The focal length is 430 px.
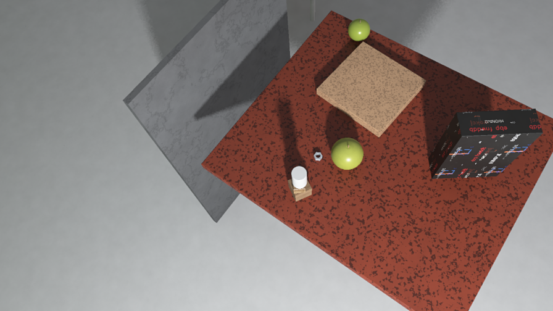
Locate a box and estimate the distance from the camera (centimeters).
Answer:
(371,88), 116.9 centimeters

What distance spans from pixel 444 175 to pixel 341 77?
380 millimetres

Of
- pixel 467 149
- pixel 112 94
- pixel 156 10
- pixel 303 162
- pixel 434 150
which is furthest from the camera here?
pixel 156 10

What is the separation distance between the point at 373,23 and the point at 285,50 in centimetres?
104.5

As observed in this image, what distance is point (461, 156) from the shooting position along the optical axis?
952 mm

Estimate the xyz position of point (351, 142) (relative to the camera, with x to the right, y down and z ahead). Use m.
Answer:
(0.186, -0.031, 1.055)

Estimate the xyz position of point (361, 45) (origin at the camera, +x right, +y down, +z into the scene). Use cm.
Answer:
(24.5, -31.7, 123.1)

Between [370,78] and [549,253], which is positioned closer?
[370,78]

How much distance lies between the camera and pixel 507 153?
3.096ft

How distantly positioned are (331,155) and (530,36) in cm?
192.8

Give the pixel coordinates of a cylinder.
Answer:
[299, 177]

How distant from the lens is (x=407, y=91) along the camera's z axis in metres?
1.157

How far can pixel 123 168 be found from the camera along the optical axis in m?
2.215

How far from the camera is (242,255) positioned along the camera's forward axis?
198.0cm

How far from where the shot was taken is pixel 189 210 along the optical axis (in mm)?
2091

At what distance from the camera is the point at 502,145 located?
906mm

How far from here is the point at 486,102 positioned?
115.6 centimetres

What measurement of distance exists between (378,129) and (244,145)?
359 mm

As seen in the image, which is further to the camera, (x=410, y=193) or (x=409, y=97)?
(x=409, y=97)
